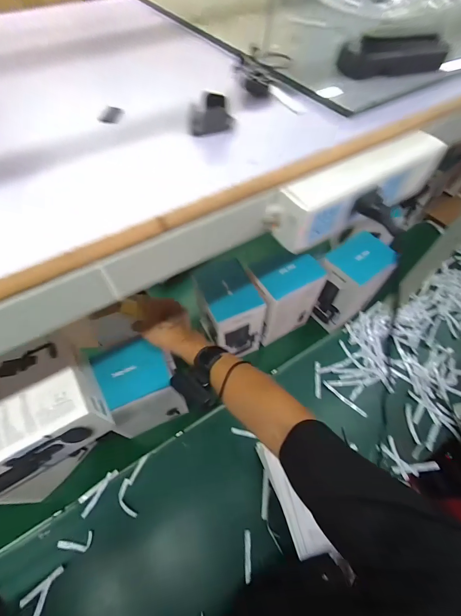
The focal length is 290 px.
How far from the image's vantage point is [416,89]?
10.85 inches

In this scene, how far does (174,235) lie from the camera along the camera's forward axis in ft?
0.656

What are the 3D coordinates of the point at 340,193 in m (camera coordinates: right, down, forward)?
(0.087, -0.091, 0.228)

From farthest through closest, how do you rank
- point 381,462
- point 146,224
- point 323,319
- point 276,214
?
point 323,319 > point 381,462 > point 276,214 > point 146,224

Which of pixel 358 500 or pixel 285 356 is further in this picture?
pixel 285 356

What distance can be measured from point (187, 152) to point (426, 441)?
774mm

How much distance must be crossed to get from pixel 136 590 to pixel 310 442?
0.545 m

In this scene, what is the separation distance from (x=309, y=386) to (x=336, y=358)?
11.2 centimetres

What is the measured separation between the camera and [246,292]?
2.039 feet

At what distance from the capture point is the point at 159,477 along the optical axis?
0.654 m

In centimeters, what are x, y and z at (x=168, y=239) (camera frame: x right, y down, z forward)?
(-4.3, -4.7, 19.9)

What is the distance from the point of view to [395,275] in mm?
785

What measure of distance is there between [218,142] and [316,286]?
1.573ft

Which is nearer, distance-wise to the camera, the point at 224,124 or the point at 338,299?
the point at 224,124

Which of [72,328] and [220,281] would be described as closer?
[72,328]

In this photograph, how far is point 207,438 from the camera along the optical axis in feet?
2.229

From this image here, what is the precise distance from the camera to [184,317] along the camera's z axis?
1.694 ft

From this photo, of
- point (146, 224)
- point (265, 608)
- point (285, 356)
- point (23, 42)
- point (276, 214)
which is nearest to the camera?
point (146, 224)

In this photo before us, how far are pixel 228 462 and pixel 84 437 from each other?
0.347 meters

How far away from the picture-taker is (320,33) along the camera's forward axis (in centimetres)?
34.9

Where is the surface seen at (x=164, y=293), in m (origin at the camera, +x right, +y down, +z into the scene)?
(-0.207, -0.046, 0.897)

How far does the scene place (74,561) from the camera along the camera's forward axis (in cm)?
56.1

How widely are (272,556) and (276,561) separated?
0.010 metres
